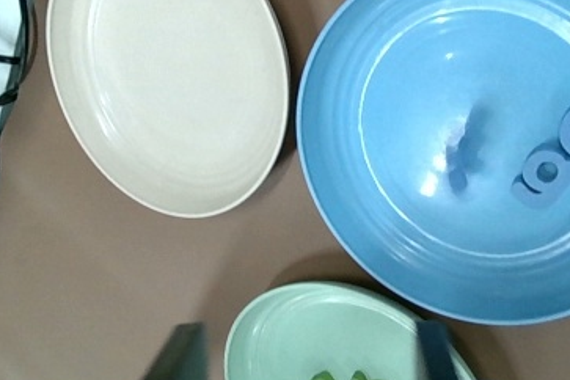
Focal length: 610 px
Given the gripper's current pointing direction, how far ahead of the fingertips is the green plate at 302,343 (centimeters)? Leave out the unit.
24.7
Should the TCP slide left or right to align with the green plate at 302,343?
left
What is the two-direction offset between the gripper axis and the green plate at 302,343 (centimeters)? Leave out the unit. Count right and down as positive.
(-1.9, 12.1)
